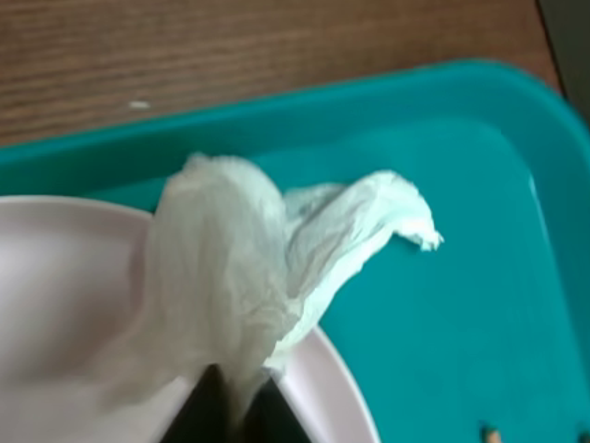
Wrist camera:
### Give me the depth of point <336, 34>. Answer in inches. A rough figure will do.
6 inches

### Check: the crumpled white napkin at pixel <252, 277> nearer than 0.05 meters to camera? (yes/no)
no

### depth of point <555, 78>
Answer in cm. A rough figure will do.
19 centimeters

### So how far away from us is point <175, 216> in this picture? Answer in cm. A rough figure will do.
11 centimeters

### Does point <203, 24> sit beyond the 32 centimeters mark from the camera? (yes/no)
no

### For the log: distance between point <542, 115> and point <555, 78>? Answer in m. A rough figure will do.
0.03 meters

